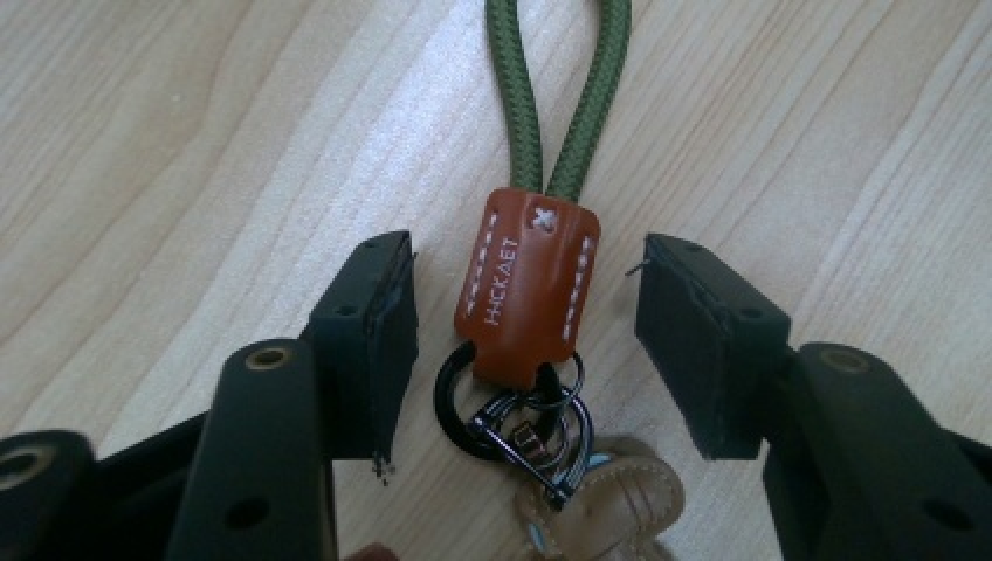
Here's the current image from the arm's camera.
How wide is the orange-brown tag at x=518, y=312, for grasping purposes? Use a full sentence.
The orange-brown tag at x=518, y=312 is approximately 2.4 centimetres in width.

